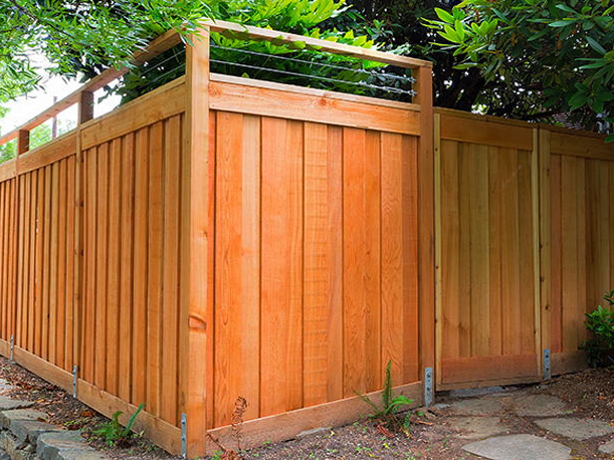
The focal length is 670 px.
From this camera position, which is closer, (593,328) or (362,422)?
(362,422)

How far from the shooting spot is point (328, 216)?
11.6 feet

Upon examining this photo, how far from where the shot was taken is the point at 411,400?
12.2 ft

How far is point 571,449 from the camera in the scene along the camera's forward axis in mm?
3061

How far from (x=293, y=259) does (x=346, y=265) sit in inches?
12.3

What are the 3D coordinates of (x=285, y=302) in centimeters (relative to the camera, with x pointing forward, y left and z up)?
(340, 10, -36)

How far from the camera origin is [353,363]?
358 cm

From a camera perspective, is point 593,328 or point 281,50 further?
point 593,328

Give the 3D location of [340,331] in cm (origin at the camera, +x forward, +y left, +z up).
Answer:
(354, -18, -53)

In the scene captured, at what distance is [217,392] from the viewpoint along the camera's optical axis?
3179 mm

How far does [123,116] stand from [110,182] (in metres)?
0.42

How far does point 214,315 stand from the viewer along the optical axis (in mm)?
3177

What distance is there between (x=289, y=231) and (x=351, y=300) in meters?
0.52

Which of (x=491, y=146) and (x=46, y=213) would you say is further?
(x=46, y=213)

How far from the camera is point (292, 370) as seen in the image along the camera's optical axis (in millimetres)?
3404

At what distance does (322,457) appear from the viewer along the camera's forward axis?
3.13 meters

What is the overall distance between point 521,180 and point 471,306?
0.91m

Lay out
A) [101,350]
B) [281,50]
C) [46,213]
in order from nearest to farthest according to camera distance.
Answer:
[281,50] → [101,350] → [46,213]

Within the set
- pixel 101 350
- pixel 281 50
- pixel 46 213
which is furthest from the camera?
pixel 46 213

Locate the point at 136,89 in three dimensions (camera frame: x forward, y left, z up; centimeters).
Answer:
(419, 101, 84)

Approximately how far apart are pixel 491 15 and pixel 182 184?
6.91ft

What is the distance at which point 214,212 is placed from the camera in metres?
3.18

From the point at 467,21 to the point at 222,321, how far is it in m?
2.77
